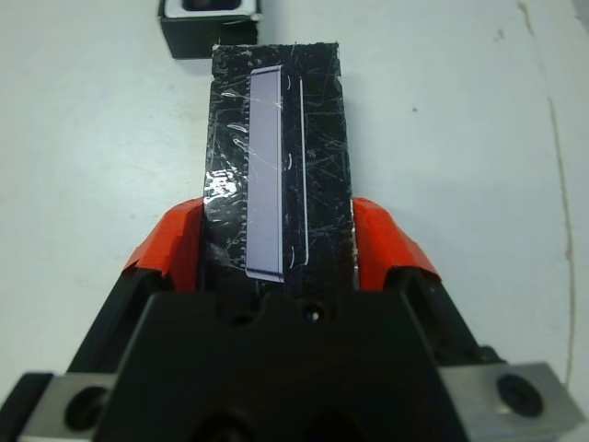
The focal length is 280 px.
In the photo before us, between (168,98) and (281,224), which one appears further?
(168,98)

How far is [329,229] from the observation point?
10.1 cm

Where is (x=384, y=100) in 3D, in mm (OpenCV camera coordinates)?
(54, -66, 139)

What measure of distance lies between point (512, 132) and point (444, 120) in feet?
0.109

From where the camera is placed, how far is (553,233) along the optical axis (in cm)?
12.0

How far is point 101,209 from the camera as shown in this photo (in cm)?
12.8

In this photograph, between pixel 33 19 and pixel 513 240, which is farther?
pixel 33 19

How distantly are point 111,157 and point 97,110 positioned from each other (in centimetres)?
2.9

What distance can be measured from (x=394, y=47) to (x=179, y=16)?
0.362 ft

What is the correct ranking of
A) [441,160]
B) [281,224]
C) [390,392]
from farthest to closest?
1. [441,160]
2. [281,224]
3. [390,392]

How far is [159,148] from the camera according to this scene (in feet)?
0.444

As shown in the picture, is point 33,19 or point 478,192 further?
point 33,19

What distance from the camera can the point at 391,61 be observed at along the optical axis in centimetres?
14.5

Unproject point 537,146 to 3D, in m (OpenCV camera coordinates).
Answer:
(0.125, -0.041, 0.130)

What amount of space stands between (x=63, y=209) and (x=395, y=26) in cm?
19.6

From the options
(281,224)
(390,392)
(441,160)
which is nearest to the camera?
(390,392)

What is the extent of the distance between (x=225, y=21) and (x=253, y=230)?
10.3 cm

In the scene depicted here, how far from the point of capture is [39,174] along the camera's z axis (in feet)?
0.438

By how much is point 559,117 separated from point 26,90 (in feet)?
0.919

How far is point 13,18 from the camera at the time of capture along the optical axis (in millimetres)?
163

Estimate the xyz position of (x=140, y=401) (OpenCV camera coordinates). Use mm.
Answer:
(-21, 26, 42)

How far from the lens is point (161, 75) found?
0.480ft

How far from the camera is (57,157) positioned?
0.445ft
